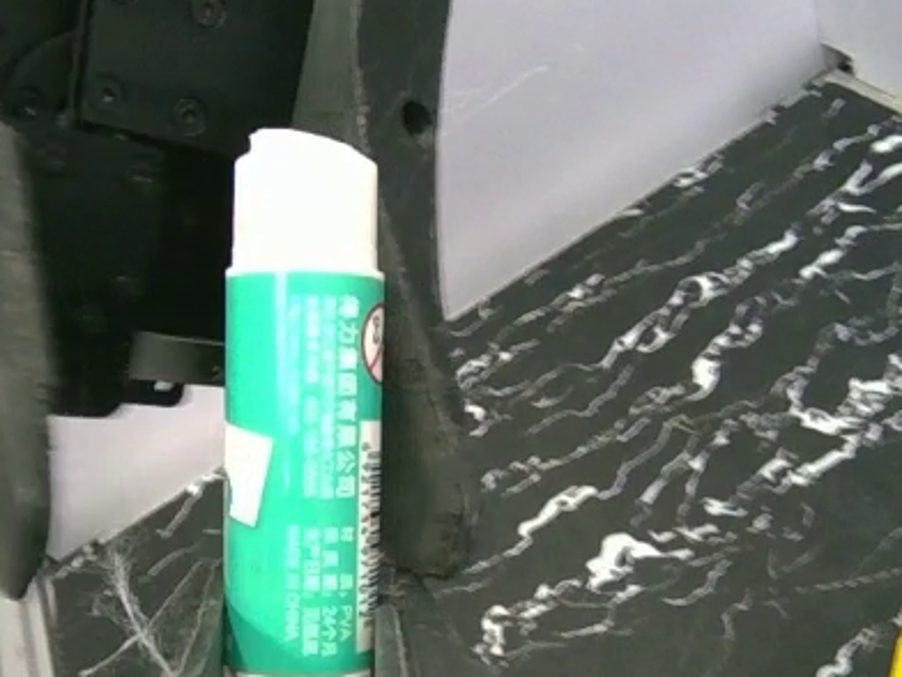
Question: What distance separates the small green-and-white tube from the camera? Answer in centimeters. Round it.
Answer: 11 cm

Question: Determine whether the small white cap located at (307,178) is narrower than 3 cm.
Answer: Yes

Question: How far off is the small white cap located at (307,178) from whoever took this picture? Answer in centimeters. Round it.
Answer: 12 cm

